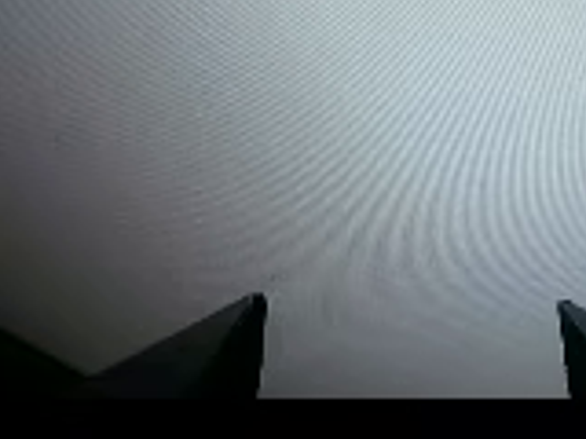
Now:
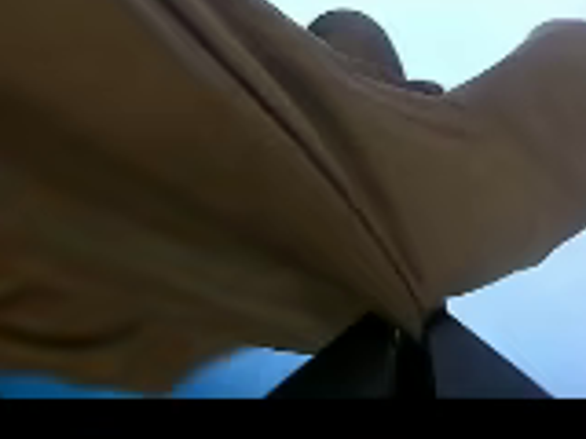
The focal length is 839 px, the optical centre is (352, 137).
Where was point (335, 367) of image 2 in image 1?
on the gripper
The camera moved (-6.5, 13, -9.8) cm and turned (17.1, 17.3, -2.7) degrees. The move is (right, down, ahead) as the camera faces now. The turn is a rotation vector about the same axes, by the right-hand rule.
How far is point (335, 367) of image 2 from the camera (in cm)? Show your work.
In image 1: it moves with the camera, so can't triangulate
Depth by eye ≈ 14.7 cm
